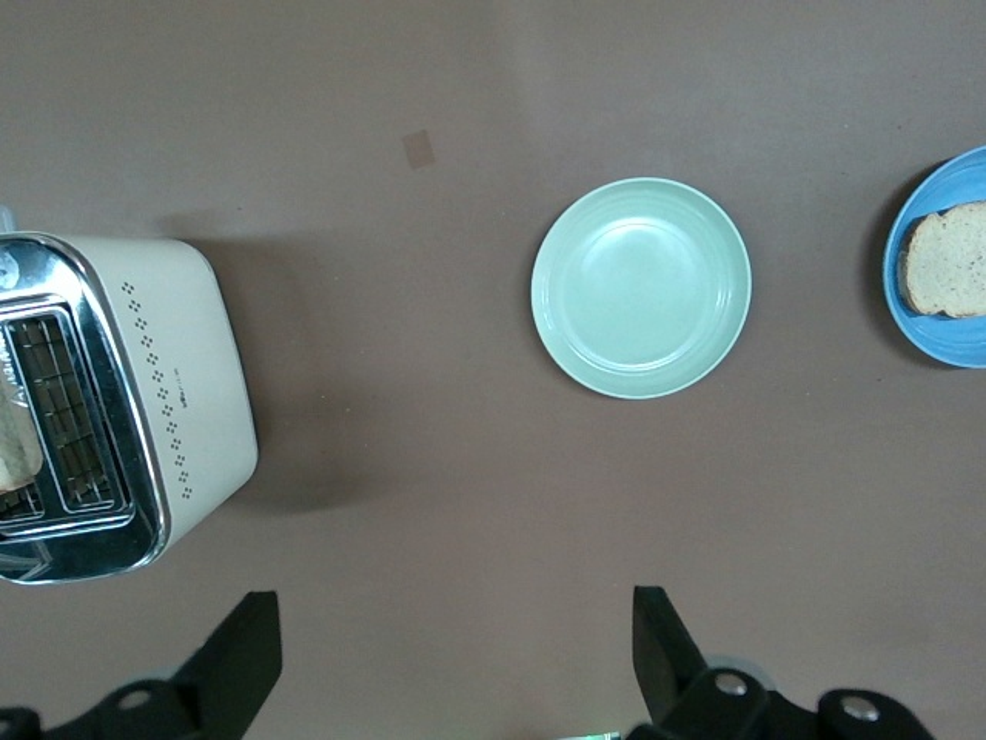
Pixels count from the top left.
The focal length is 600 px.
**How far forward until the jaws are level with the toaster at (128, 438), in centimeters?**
approx. 24.8 cm

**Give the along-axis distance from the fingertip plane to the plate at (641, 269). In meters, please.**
approx. 0.399 m

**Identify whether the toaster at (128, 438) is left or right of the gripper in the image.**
left

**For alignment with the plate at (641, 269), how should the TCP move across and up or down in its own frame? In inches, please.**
right: 5.6 in and up: 5.0 in

